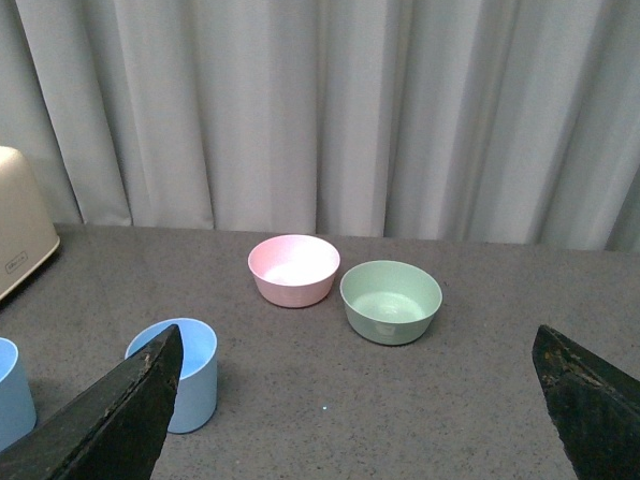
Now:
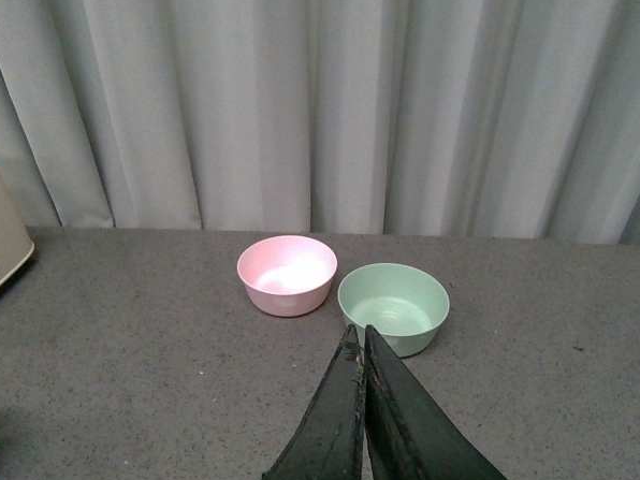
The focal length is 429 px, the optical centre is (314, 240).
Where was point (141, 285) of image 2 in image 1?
[158, 277]
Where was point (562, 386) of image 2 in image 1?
hidden
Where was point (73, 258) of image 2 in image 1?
[95, 252]
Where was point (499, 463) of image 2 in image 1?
[483, 436]
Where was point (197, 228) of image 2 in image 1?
[209, 227]
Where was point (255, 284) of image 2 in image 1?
[264, 276]
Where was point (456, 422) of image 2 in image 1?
[445, 401]
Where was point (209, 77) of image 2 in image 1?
[227, 88]
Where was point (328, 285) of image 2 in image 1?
[331, 279]
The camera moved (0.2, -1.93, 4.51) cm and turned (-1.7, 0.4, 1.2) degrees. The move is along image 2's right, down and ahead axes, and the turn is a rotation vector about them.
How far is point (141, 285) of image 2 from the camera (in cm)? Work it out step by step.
Same point in image 1: (158, 277)
Lens distortion: small
Without the rotation = (158, 277) rotated by (1.7, -0.4, -1.2) degrees = (156, 268)
Parallax in y = 268 - 285 = -17 px
Pixels from centre = 268 - 240 = 28 px
Depth = (focal length * move down - pixels from centre * move ahead) / parallax = (429 * (-1.93) - 28 * 4.51) / (-17) = (-827.97 - 126.28) / (-17) = -954.25 / (-17) = 56.1 cm
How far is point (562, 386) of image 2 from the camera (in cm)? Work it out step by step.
Same point in image 1: hidden, so can't triangulate
Depth by eye ~ 41.7 cm
